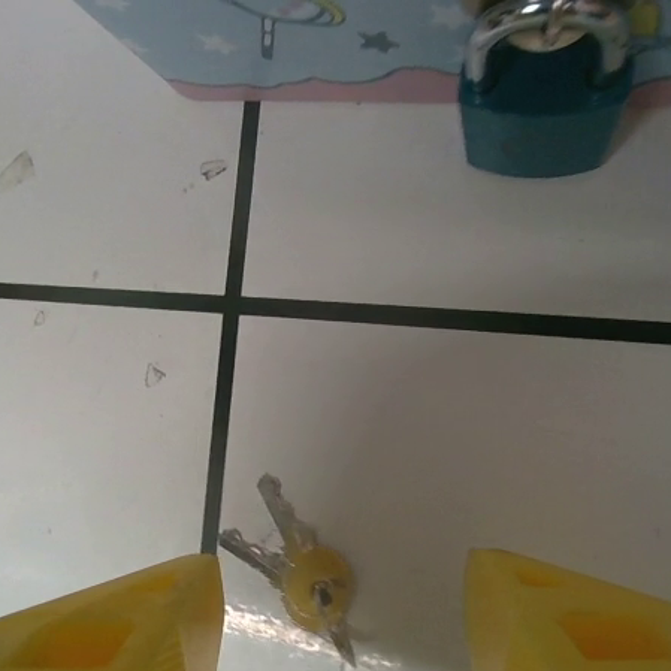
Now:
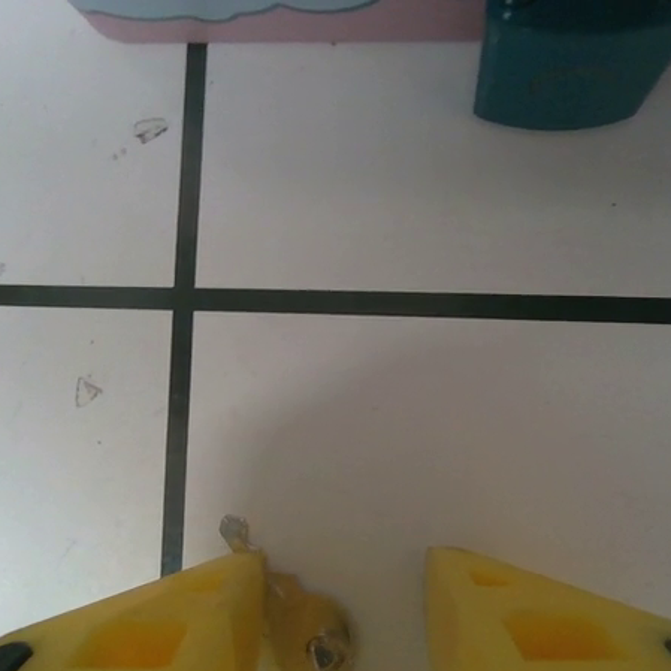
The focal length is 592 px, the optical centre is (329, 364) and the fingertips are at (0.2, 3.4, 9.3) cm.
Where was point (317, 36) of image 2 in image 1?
[345, 98]
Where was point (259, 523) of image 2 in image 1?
[286, 485]
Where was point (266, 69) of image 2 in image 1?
[305, 123]
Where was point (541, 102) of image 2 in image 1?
[516, 158]
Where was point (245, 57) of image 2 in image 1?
[289, 113]
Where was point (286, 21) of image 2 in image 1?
[319, 88]
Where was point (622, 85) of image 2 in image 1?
[577, 148]
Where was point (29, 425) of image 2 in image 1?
[108, 399]
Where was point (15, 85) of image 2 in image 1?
[112, 133]
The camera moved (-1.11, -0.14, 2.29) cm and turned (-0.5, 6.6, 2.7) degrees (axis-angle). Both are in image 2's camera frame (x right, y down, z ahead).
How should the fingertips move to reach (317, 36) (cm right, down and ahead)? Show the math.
In image 1: (345, 98)
Lens distortion: small
Without the rotation = (345, 98) rotated by (0.5, -6.6, -2.7) degrees = (264, 92)
Parallax in y = 92 - 36 = 56 px
Pixels from centre = 92 - 364 = -272 px
Depth = (focal length * move down - pixels from centre * move ahead) / parallax = (592 * (-0.14) - (-272) * 2.29) / 56 = (-82.88 - (-622.88)) / 56 = 540 / 56 = 9.6 cm
Right of the camera = (x - centre x) * depth / focal length = (317 - 329) * 9.6 / 592 = -0.2 cm
Down from the camera = (y - centre y) * depth / focal length = (36 - 364) * 9.6 / 592 = -5.3 cm
Offset = (right, down, depth) - fingertips = (-0.2, -5.3, 9.6) - (0.2, 3.4, 9.3) = (-0.4, -8.7, 0.3) cm
Is that point where the fingertips would close? no
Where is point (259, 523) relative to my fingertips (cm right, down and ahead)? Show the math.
In image 1: (286, 485)
Lens distortion: small
Without the rotation = (286, 485) rotated by (0.5, -6.6, -2.7) degrees = (222, 485)
Parallax in y = 485 - 523 = -38 px
Pixels from centre = 485 - 364 = 121 px
Depth = (focal length * move down - pixels from centre * move ahead) / parallax = (592 * (-0.14) - 121 * 2.29) / (-38) = (-82.88 - 277.09) / (-38) = -359.97 / (-38) = 9.5 cm
Right of the camera = (x - centre x) * depth / focal length = (259 - 329) * 9.5 / 592 = -1.1 cm
Down from the camera = (y - centre y) * depth / focal length = (523 - 364) * 9.5 / 592 = 2.6 cm
Offset = (right, down, depth) - fingertips = (-1.1, 2.6, 9.5) - (0.2, 3.4, 9.3) = (-1.3, -0.8, 0.2) cm
Is that point where the fingertips would close? maybe
